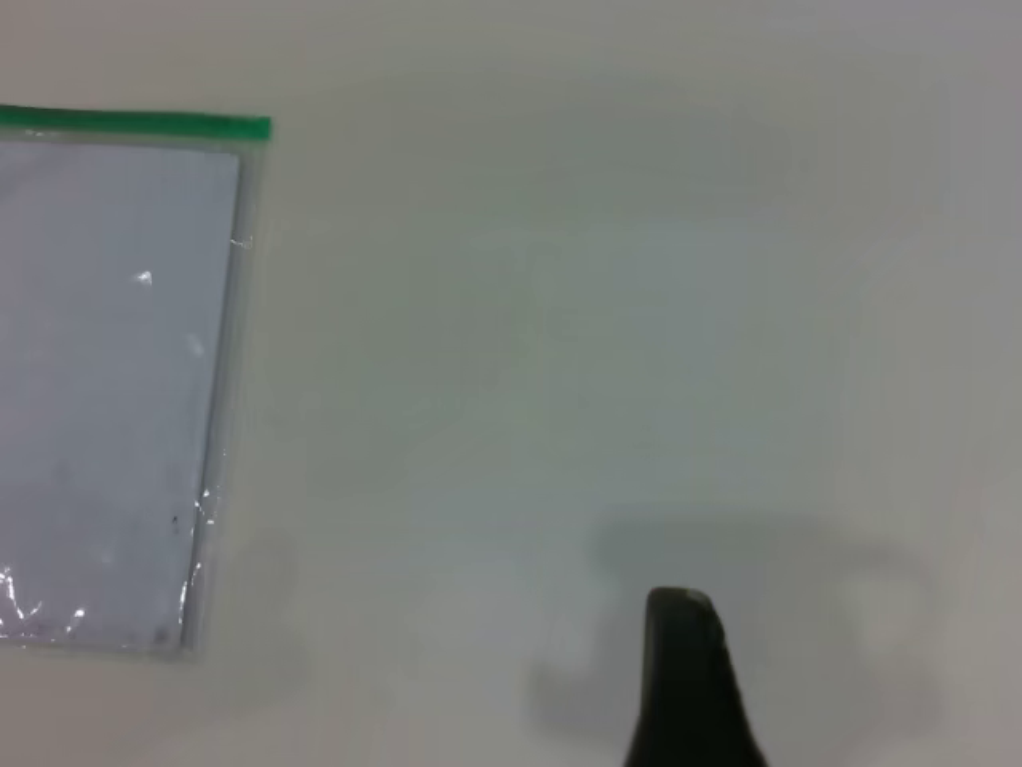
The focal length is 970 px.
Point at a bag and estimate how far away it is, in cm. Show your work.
Position in the image: (112, 385)
Edges: (113, 651), (135, 113)
Apparent size = sqrt((135 - 113)^2 + (651 - 113)^2) = 538 px
Real size ≈ 24.0 cm
Distance from the camera = focal length * real size / apparent size = 970 * 24.0 / 538 = 43.3 cm
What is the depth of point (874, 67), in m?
0.446
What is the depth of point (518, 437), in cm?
41.7
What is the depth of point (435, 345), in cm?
42.6
